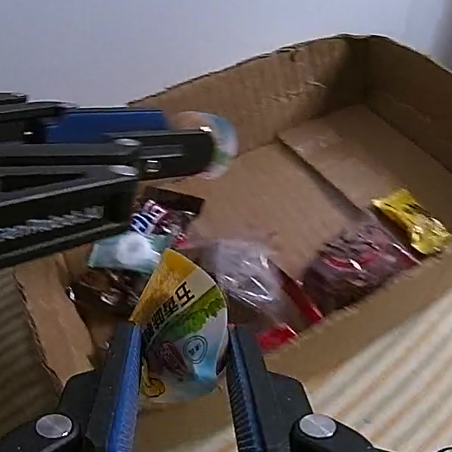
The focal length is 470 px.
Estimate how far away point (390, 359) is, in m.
0.193
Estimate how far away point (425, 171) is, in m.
0.262
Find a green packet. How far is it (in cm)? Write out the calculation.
Pixel: (181, 306)
Endpoints: (168, 249), (192, 398)
Span in pixels = √((192 - 168)² + (398 - 249)²) = 151 px
Real span ≈ 4.2 cm
Distance = focal length × real span / span in pixels = 470 × 4.2 / 151 = 13.1 cm
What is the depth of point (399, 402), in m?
0.177
